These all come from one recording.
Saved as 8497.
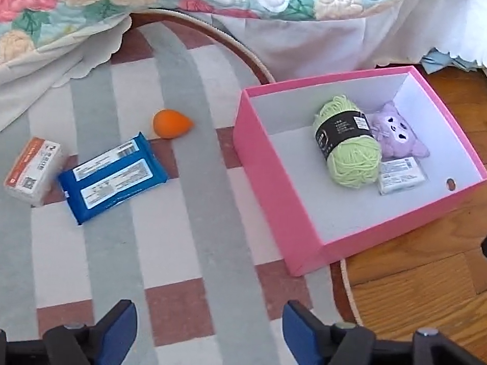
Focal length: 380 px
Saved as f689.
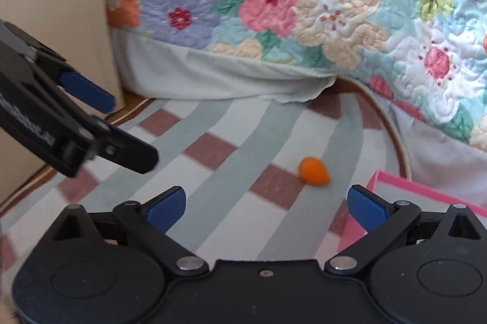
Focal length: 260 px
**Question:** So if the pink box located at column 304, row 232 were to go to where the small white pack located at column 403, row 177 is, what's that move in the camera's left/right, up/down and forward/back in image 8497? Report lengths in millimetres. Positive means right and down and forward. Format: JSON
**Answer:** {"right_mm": 181, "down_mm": -72, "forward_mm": 120}

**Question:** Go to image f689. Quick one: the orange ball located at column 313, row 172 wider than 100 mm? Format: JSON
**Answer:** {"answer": false}

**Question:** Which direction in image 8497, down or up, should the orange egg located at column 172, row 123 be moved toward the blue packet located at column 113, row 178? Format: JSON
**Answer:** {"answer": "down"}

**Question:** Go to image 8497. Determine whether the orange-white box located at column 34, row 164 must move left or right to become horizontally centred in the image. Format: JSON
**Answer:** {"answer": "right"}

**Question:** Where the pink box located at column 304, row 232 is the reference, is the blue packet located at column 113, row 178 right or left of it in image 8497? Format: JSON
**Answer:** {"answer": "left"}

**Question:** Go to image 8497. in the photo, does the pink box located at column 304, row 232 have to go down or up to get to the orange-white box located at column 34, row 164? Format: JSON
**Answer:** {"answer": "up"}

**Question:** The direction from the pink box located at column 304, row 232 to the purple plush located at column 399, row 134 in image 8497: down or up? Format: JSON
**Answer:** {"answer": "up"}

